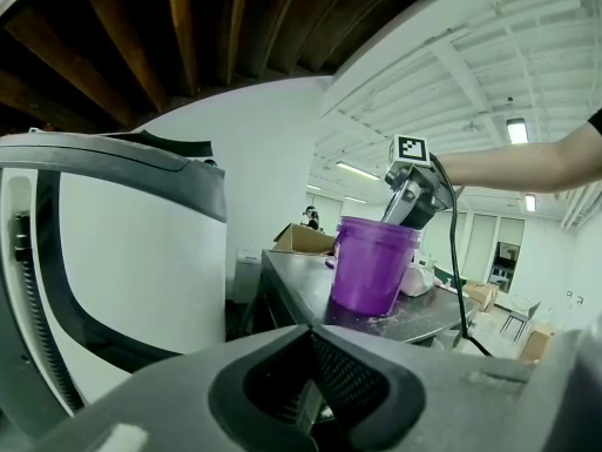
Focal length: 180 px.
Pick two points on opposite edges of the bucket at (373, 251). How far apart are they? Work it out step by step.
Physical span ≈ 12.0 cm
Opposite edges: (337, 261), (403, 274)
Span in pixels = √((403 − 337)² + (274 − 261)²) = 67 px
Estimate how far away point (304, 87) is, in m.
1.37
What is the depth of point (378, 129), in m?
2.38
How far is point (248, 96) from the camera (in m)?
1.19
